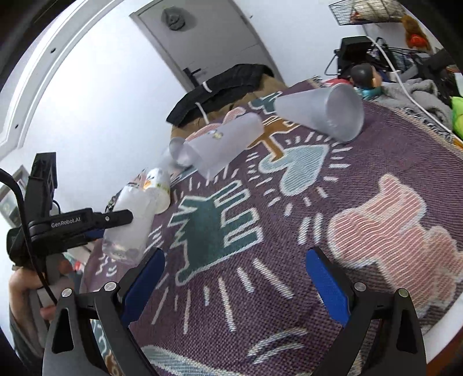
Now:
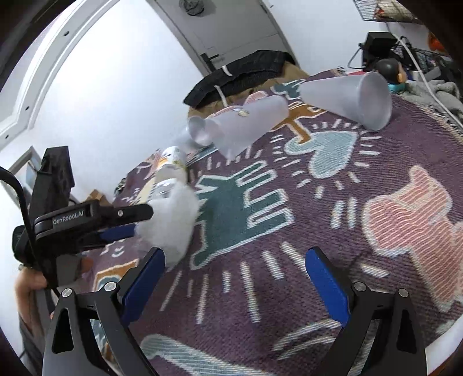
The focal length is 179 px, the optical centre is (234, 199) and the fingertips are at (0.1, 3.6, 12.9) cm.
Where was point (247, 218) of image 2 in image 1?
[224, 237]
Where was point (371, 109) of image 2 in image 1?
[341, 120]
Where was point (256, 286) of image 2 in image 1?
[231, 299]
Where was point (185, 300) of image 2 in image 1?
[172, 314]
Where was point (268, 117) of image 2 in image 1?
[244, 135]
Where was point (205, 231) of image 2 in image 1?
[187, 250]
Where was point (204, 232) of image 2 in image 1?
[186, 251]
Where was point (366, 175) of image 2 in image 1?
[334, 189]
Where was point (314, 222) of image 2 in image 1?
[282, 239]
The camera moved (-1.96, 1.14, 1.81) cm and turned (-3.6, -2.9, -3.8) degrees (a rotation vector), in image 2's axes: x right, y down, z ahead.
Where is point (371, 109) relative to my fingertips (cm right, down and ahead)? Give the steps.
Same point in image 1: (341, 120)
Lens distortion: too large to triangulate
Depth by eye ~ 16.3 cm
Right of the camera ~ 18.3 cm
Down from the camera ~ -12.0 cm
From the fingertips = (right, down, depth) - fingertips = (18.3, -12.0, 16.3) - (0.1, 3.6, 12.9) = (18.2, -15.6, 3.4) cm
Between the fingers? no
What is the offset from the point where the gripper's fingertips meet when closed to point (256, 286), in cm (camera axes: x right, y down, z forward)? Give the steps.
Same point in image 1: (231, 299)
Lens distortion: too large to triangulate
Depth by eye ~ 14.1 cm
Right of the camera ~ 1.9 cm
Down from the camera ~ 7.6 cm
From the fingertips = (right, down, depth) - fingertips = (1.9, 7.6, 14.1) - (0.1, 3.6, 12.9) = (1.8, 4.0, 1.2) cm
Between the fingers? no
